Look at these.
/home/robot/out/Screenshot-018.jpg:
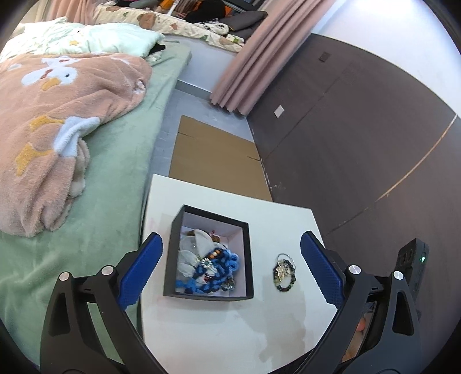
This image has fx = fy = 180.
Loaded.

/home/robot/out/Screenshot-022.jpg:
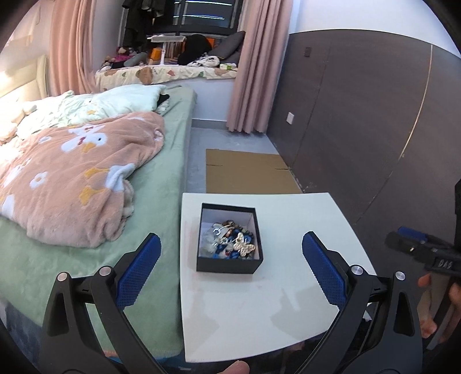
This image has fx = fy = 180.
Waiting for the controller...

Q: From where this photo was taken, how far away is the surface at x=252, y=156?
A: ~154.4 centimetres
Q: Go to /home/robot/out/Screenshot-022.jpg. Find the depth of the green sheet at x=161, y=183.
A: ~44.8 centimetres
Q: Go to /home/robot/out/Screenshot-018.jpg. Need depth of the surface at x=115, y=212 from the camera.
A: ~22.5 centimetres
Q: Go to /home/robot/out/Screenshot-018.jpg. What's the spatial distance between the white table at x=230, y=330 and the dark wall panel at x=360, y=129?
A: ~98.9 centimetres
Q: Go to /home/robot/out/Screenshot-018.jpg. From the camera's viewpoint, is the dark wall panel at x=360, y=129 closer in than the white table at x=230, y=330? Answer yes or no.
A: no
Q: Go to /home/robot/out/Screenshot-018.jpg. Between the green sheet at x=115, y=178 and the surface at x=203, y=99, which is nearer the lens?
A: the green sheet at x=115, y=178
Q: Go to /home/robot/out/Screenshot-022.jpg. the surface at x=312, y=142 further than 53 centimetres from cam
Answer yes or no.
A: yes
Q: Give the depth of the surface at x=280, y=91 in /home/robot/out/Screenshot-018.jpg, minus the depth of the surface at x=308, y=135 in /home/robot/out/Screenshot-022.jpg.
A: 22.0 centimetres
